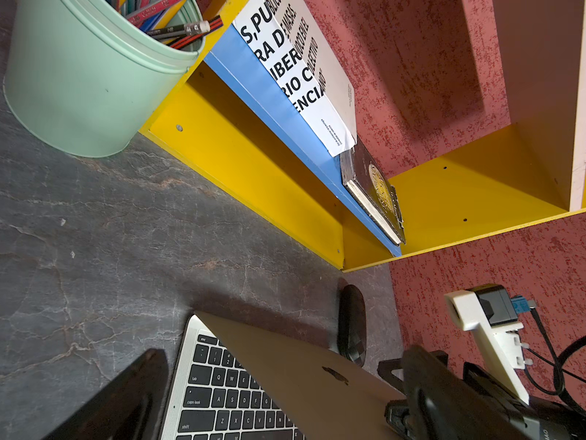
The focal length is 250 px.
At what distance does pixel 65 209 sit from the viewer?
220 mm

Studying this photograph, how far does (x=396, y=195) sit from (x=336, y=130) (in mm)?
305

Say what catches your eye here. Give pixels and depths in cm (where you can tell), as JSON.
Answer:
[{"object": "black mouse", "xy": [352, 323], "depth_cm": 51.6}, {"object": "lid", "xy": [300, 373]}]

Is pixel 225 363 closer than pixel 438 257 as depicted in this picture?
Yes

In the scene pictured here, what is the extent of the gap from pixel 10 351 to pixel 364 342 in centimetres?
51.4

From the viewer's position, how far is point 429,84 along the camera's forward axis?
0.515 metres

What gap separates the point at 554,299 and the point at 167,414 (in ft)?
2.997

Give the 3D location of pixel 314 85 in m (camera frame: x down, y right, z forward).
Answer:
(-0.159, 0.026, 0.312)

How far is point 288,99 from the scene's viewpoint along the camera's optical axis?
0.329m

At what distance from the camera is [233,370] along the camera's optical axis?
0.297m

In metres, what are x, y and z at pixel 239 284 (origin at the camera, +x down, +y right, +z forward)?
(0.087, -0.078, 0.354)

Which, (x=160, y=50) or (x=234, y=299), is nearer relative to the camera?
(x=160, y=50)

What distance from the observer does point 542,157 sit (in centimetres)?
41.8

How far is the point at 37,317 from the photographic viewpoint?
18.6 centimetres

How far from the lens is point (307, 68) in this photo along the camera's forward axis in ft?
0.980

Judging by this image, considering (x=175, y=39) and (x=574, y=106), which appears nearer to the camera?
(x=175, y=39)

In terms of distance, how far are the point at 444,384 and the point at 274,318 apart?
13.25 inches

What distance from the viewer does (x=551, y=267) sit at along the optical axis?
2.294 ft
